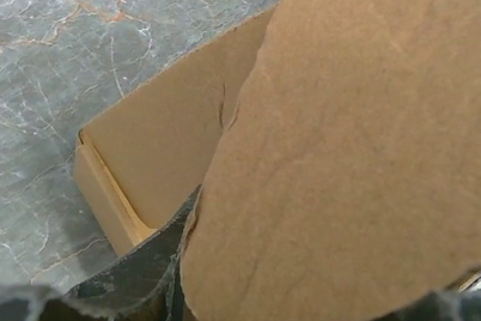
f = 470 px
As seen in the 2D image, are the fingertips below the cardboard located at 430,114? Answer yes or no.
Yes
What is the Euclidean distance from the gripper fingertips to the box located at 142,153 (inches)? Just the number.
2.9
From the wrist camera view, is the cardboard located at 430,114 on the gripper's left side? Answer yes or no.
No
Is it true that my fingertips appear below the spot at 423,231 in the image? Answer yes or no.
No
